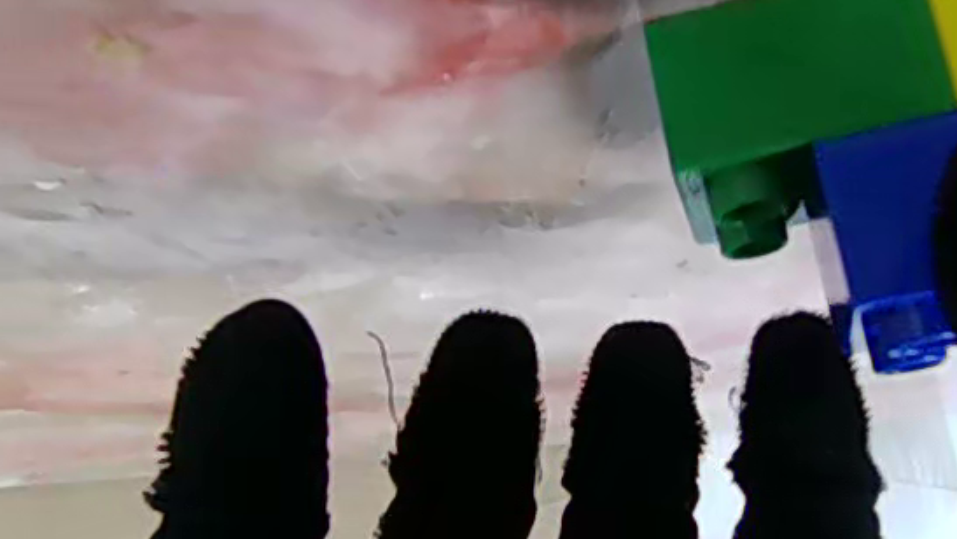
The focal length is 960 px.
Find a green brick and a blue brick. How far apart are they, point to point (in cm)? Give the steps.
Green brick: at (798, 70), depth ≈ 11.0 cm
Blue brick: at (898, 207), depth ≈ 10.6 cm
Offset across the image ≈ 1.9 cm
Depth offset = 11.0 - 10.6 = 0.4 cm
Straight-line distance = sqrt(offset across the image^2 + depth offset^2) = sqrt(1.9^2 + 0.4^2) = 1.9 cm
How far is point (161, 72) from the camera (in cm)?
11.0
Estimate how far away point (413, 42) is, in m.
0.112
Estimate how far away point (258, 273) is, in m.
0.182
